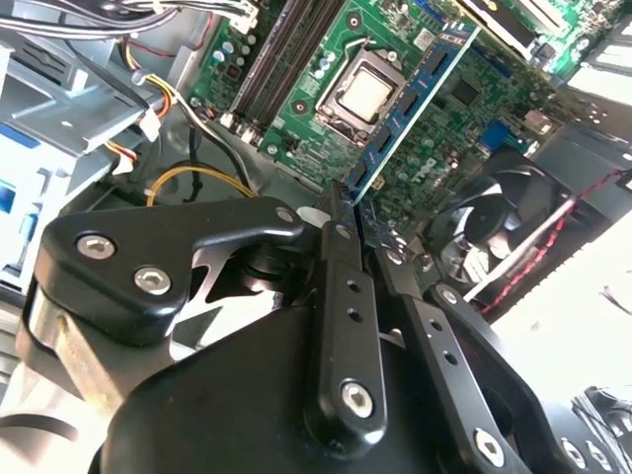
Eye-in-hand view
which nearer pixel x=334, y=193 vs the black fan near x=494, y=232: pixel x=334, y=193
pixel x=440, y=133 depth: 33.1 cm
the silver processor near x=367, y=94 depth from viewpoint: 30.8 cm
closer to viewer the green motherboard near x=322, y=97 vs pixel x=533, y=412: pixel x=533, y=412
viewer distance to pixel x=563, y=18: 28.5 cm
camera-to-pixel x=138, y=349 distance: 7.3 cm
